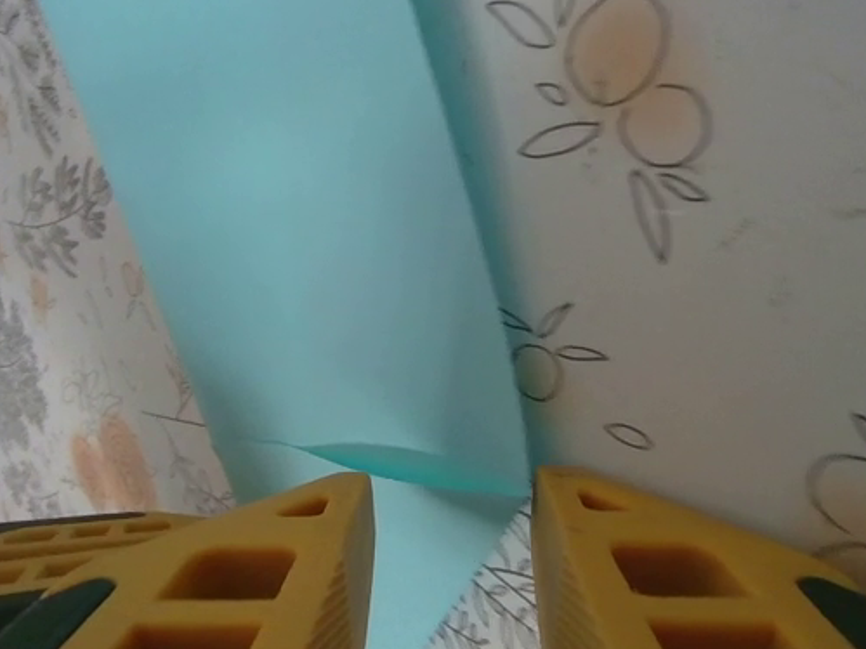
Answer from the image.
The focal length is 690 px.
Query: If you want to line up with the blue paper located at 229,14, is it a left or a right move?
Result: Left.
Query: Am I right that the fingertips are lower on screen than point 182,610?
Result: No.
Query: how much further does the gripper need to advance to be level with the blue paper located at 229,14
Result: 2.2 inches.
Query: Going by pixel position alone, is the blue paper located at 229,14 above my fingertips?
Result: Yes.
